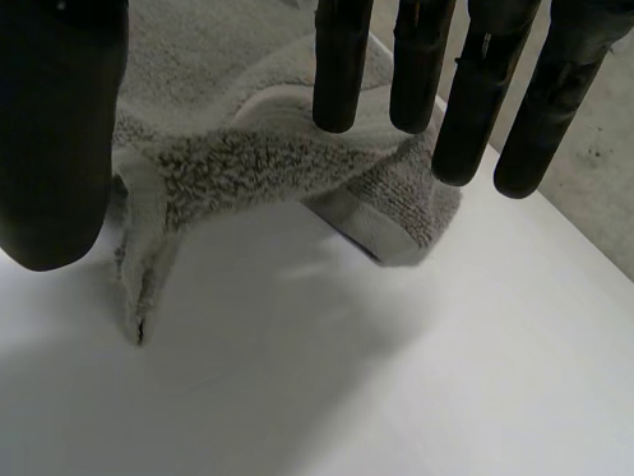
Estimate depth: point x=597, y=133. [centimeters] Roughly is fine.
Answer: Approximately 59 centimeters
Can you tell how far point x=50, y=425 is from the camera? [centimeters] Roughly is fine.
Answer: Approximately 17 centimeters
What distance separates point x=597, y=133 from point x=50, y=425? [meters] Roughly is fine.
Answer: Approximately 0.63 meters
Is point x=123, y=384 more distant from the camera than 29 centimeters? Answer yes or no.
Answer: No
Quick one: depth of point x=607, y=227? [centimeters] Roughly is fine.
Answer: Approximately 60 centimeters
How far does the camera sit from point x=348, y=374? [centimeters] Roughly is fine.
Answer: Approximately 24 centimeters
